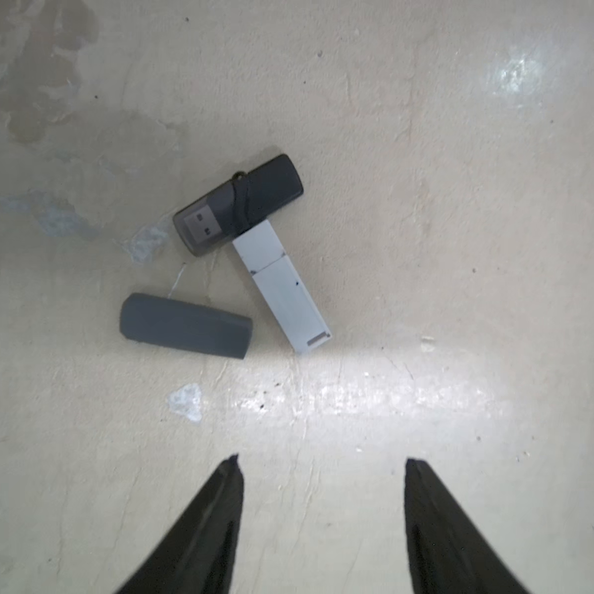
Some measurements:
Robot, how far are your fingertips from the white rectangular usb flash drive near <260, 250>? 3.3 inches
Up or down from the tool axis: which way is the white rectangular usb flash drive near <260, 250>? up
